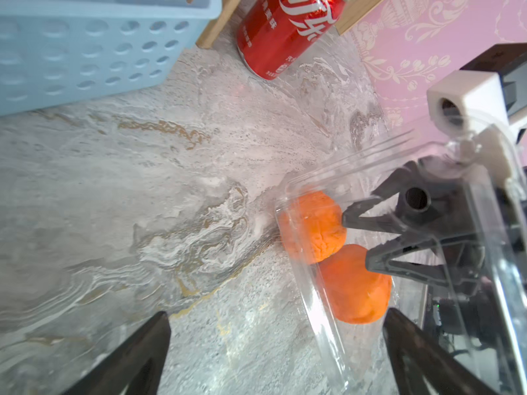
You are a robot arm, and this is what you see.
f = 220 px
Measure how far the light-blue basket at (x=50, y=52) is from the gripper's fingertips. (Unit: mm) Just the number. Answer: 148
